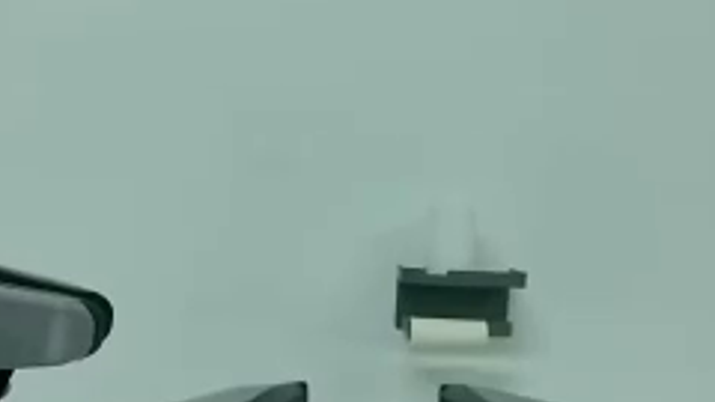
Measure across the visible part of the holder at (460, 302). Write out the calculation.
Physical span ~ 16.5 cm
Edges: (397, 301), (508, 305)
Span in the image = sqrt((508 - 397)**2 + (305 - 301)**2) = 111 px
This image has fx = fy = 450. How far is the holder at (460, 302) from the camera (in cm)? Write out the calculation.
Distance = focal length * physical span / span in the image = 450 * 16.5 / 111 = 66.9 cm
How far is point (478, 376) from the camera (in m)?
0.62
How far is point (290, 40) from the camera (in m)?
0.73
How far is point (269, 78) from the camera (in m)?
0.72
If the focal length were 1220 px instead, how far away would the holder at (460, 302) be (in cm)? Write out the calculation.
Distance = focal length * physical span / span in the image = 1220 * 16.5 / 111 = 181.4 cm
